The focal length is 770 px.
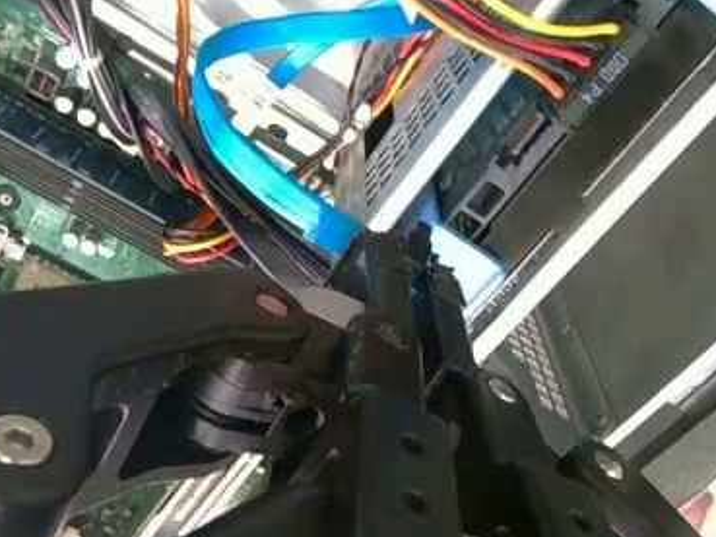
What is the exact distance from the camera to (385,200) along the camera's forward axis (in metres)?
0.184

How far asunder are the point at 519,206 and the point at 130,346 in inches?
4.38

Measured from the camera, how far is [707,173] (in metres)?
0.250

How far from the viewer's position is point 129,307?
0.093 metres

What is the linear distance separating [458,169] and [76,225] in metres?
0.205

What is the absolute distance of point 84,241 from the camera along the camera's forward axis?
12.86 inches

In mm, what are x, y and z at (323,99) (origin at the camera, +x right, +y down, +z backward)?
(-14, -67, -314)

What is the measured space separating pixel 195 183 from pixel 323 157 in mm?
44

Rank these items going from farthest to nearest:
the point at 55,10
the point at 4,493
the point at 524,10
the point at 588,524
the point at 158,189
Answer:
the point at 158,189 > the point at 55,10 > the point at 524,10 > the point at 588,524 > the point at 4,493

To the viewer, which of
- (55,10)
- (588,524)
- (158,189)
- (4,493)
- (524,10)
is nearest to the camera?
(4,493)

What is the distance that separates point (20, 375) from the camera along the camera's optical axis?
0.246 ft

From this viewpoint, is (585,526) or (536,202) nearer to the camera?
(585,526)

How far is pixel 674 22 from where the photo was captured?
0.515 feet

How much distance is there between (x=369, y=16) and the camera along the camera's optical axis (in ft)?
0.757

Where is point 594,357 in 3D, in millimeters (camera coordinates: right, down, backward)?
(79, 30, -257)

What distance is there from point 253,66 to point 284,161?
6.8cm

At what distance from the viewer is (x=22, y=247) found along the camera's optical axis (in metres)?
0.332

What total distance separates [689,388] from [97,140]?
0.227 m

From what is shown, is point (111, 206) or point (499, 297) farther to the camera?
point (111, 206)

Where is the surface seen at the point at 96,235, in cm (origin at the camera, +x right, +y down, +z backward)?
(-11.2, -1.4, -33.1)

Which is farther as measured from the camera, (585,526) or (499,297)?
(499,297)

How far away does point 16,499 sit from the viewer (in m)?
0.062
